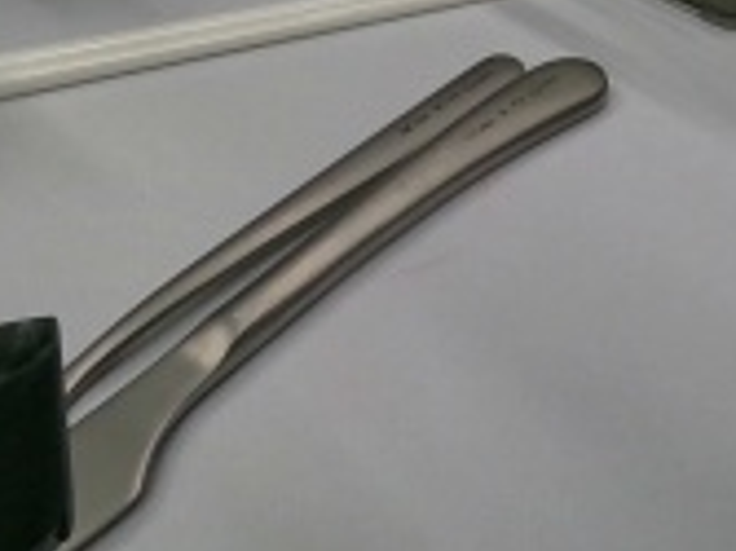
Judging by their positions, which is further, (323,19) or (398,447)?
(323,19)

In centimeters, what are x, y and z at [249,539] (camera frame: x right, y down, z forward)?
(-2.0, 4.5, 16.3)

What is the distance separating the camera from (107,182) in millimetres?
228

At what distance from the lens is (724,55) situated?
0.223 metres

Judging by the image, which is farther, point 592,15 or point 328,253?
point 592,15

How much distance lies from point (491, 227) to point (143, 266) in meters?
0.075

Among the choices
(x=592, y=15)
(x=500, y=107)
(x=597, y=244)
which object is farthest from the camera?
(x=592, y=15)

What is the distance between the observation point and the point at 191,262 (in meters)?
0.205

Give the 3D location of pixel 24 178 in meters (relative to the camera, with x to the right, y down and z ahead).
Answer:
(-0.082, -0.023, 0.234)

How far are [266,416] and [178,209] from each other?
6.2cm

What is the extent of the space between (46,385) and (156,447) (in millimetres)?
102

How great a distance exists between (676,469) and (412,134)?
0.321ft

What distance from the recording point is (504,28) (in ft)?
0.796

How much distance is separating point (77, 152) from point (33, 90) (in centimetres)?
3.2

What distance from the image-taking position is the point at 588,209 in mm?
199

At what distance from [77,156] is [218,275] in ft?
0.200

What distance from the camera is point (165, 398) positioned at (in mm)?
180

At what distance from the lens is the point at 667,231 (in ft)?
0.627

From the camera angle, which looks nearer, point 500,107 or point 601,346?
point 601,346

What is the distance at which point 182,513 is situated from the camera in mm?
168

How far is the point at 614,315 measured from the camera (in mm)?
180

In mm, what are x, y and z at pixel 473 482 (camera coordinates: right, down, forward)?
(18, 35, 163)

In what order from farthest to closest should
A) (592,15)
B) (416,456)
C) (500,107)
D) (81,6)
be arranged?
(81,6) → (592,15) → (500,107) → (416,456)
